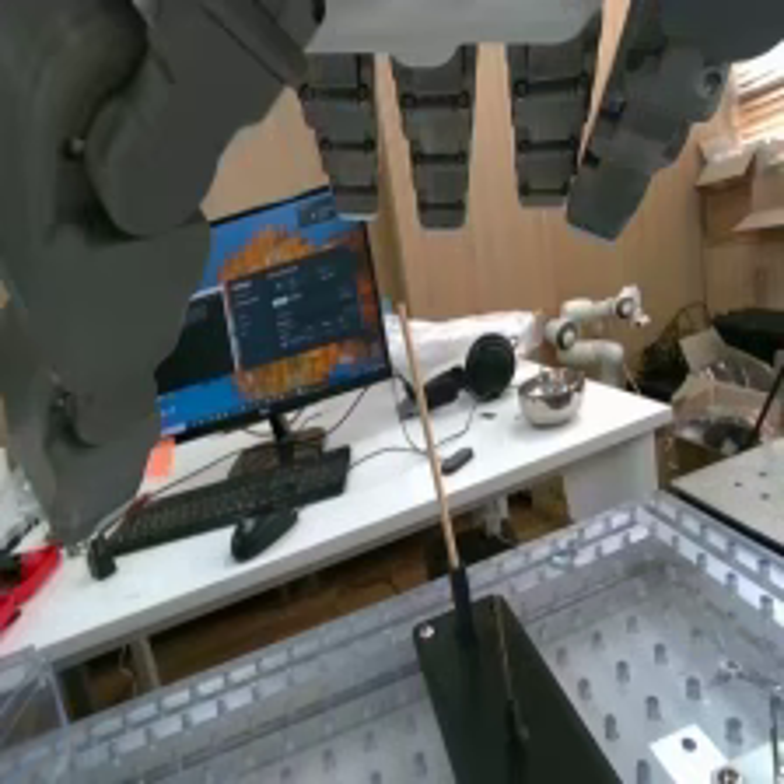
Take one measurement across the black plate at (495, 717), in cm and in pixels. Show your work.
Actual size ≈ 6.9 cm
Edges: (445, 750), (554, 681)
Size in the image = √((554 − 445)² + (750 − 681)²) = 129 px
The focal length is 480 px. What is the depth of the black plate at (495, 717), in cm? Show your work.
Depth = focal length × actual size / size in the image = 480 × 6.9 / 129 = 25.7 cm
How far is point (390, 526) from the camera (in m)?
0.68
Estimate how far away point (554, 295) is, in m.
2.74
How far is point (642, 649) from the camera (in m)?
0.28
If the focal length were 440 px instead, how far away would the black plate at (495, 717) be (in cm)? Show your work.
Depth = focal length × actual size / size in the image = 440 × 6.9 / 129 = 23.5 cm
